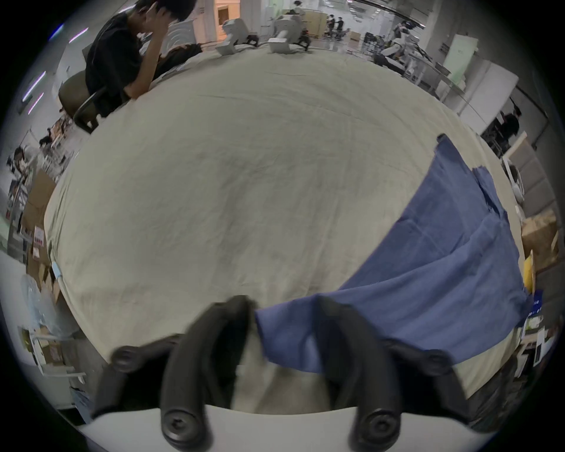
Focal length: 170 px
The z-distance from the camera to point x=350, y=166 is 15.4 centimeters.
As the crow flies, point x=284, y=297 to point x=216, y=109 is 24.8 centimeters.
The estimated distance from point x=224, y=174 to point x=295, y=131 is 9.3 centimeters.
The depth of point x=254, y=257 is 11.7 centimeters.
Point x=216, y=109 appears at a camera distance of 18.8 centimeters.
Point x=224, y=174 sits 14.3 centimeters from the camera.
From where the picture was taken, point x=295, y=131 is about 17.0 centimeters away.
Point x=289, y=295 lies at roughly 10.8 centimeters from the camera.
